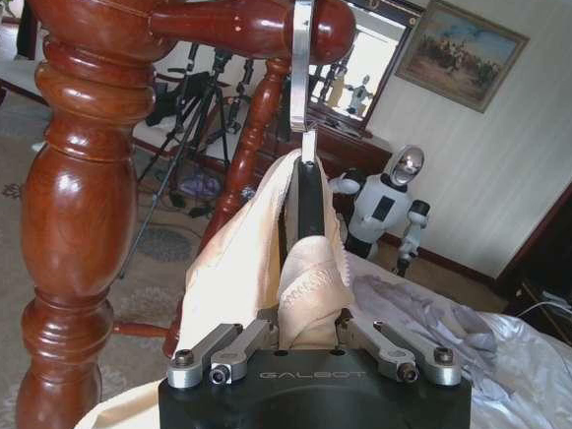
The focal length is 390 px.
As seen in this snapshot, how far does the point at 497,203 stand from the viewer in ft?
11.54

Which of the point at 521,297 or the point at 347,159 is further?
the point at 347,159

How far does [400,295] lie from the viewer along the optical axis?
4.912ft

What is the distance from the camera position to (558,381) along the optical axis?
1.41 meters

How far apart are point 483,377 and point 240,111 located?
2.42 meters

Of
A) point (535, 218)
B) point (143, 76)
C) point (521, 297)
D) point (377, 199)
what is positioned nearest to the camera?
point (143, 76)

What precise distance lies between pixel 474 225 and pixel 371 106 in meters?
1.48

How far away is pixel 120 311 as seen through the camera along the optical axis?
69.58 inches

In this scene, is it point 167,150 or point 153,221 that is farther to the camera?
point 167,150

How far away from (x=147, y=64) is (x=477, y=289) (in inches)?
156.62

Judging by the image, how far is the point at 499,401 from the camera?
1260 mm

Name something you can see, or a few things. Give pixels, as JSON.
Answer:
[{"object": "black clothes hanger", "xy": [307, 198]}, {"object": "red-brown coat stand", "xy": [82, 182]}]

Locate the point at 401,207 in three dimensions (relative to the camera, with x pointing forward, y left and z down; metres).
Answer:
(2.134, -0.631, -0.039)

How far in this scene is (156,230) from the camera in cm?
249.0

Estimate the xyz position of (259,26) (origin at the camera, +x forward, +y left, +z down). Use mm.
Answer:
(193, 13, -93)

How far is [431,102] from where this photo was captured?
329.0 cm

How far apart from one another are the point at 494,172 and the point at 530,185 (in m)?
0.33

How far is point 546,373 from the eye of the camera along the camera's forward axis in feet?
4.76
